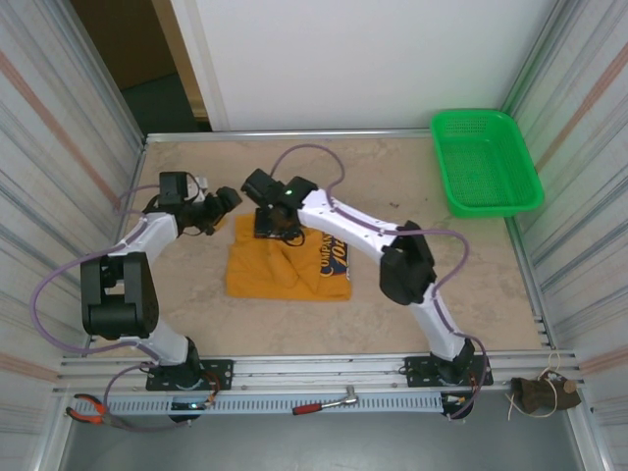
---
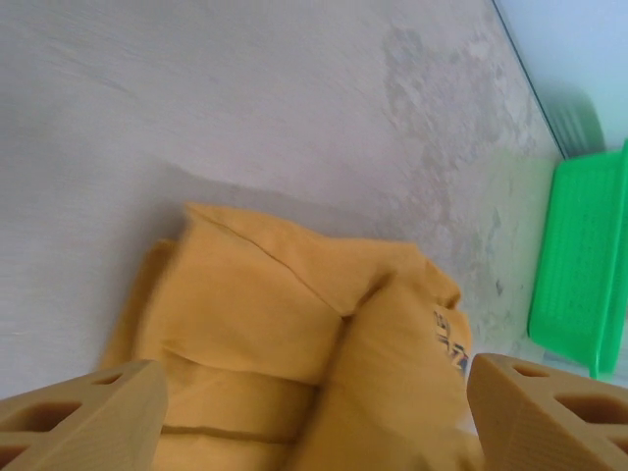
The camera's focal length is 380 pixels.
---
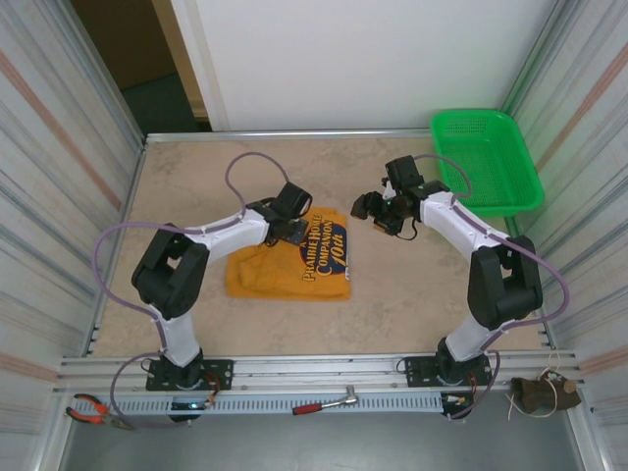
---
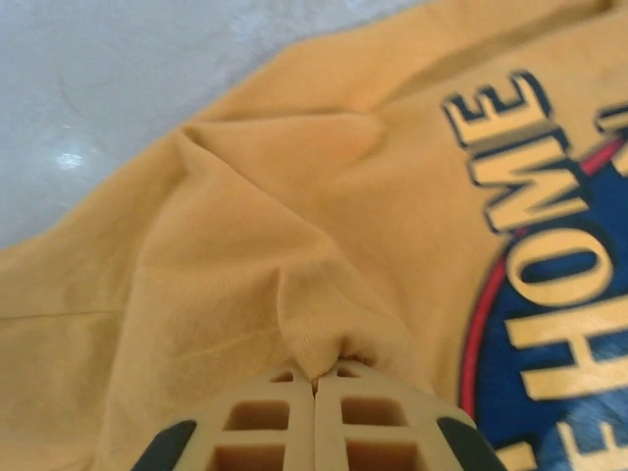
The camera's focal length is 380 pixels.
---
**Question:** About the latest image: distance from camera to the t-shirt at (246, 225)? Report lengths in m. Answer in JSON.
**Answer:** {"answer_m": 0.102}

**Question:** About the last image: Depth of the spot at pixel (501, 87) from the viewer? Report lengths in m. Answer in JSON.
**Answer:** {"answer_m": 0.106}

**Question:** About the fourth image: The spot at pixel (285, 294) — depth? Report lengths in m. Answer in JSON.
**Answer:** {"answer_m": 0.091}

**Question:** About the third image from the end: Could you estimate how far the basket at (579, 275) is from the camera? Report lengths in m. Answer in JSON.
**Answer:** {"answer_m": 0.557}

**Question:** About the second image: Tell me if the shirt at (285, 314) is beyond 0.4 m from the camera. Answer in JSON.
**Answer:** {"answer": false}

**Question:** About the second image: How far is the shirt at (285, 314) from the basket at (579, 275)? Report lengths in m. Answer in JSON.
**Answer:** {"answer_m": 0.540}

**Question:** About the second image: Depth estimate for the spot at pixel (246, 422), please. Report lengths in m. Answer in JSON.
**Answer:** {"answer_m": 0.206}

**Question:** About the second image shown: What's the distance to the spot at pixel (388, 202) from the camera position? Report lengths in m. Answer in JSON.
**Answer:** {"answer_m": 0.293}

